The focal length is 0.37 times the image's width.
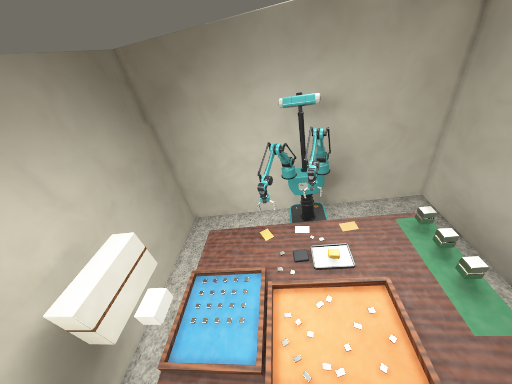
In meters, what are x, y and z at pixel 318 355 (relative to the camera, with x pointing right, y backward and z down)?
(0.324, -1.063, 0.846)

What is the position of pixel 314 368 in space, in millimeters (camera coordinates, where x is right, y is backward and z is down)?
(292, -1025, 881)

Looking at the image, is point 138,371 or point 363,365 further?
point 138,371

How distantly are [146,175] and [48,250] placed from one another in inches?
46.89

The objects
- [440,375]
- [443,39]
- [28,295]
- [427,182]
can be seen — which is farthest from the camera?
[427,182]

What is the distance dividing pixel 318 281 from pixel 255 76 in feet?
6.684

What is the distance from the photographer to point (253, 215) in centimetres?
324.8

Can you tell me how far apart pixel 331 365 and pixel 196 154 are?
99.17 inches

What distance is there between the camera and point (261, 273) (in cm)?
146.1

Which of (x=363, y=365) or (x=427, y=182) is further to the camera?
(x=427, y=182)

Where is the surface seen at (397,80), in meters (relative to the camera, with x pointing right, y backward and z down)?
(1.453, -2.108, -1.145)

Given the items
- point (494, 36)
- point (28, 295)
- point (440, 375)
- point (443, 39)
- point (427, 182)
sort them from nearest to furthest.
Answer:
point (440, 375) < point (28, 295) < point (494, 36) < point (443, 39) < point (427, 182)

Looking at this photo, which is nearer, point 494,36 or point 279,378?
point 279,378

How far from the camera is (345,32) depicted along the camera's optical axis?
1.914 metres

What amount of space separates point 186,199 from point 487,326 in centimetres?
322.2

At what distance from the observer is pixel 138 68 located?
87.22 inches

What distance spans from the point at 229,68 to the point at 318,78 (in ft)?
3.078

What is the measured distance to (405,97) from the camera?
2.193 metres

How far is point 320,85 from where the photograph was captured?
7.168 ft

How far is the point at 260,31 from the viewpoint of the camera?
1955 mm

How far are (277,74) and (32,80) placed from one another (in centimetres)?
196.6

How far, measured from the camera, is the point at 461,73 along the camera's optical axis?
203.4 centimetres

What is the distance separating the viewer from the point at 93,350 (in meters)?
1.595
